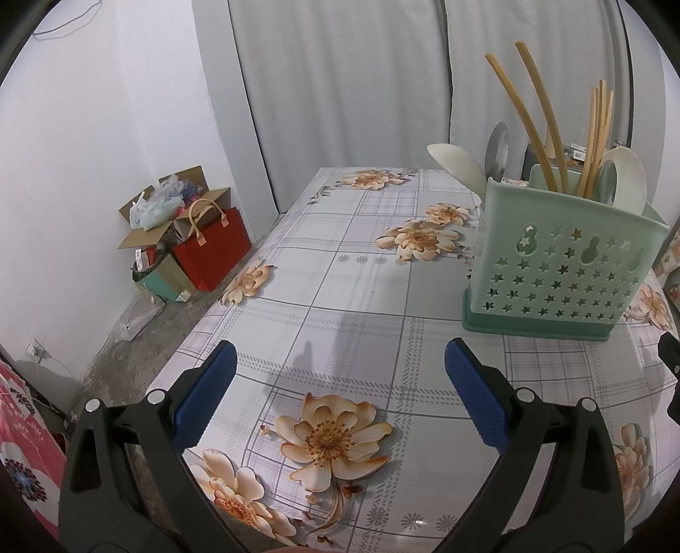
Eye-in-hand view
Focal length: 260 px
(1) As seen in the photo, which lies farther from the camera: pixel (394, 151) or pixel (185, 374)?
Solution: Pixel (394, 151)
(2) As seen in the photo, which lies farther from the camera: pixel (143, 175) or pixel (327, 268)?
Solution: Pixel (143, 175)
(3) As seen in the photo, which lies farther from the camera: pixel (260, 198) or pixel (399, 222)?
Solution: Pixel (260, 198)
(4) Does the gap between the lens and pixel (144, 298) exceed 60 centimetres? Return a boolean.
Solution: True
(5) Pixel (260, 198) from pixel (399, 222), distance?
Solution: 111.2 centimetres
